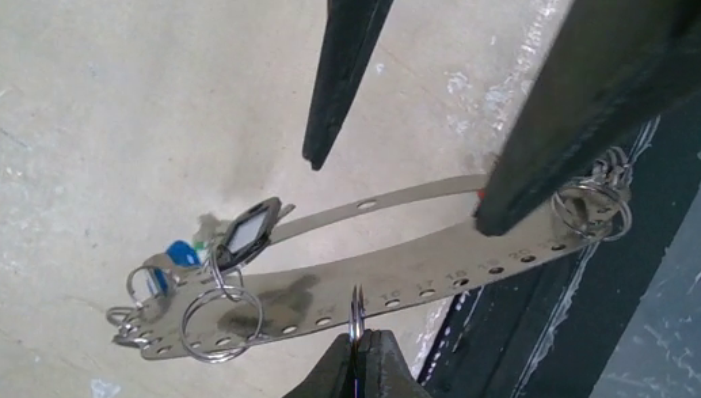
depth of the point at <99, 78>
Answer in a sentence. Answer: The distance between the lens and the point at <99, 78> is 328 millimeters.
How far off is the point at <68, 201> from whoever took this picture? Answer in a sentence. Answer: In camera coordinates, the point at <68, 201> has a depth of 339 millimeters.
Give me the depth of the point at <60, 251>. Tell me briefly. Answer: The point at <60, 251> sits 344 millimeters from the camera.
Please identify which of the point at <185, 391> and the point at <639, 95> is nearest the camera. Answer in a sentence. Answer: From the camera's viewpoint, the closer of the point at <185, 391> and the point at <639, 95> is the point at <639, 95>.
